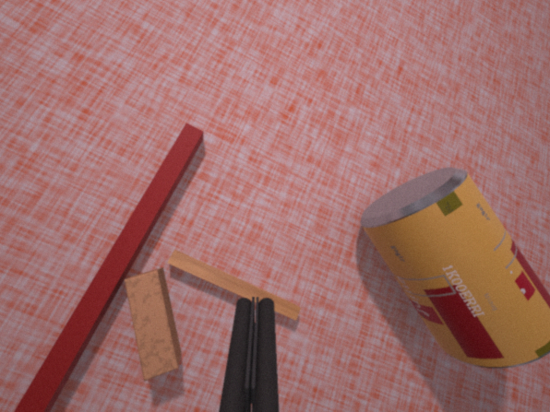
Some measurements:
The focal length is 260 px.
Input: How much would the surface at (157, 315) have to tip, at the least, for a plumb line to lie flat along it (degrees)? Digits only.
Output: 90
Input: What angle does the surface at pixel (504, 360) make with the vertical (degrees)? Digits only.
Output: 42
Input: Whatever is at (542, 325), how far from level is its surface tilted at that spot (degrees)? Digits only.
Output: 5
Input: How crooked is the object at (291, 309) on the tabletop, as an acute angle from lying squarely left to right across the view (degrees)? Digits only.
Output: 24
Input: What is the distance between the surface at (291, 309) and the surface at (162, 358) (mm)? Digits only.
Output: 82
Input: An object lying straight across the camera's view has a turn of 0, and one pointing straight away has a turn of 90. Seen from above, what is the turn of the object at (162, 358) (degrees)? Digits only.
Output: 74
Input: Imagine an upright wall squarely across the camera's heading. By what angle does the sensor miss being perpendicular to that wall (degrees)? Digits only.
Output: 16
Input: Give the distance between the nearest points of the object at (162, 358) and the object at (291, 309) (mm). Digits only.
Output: 5
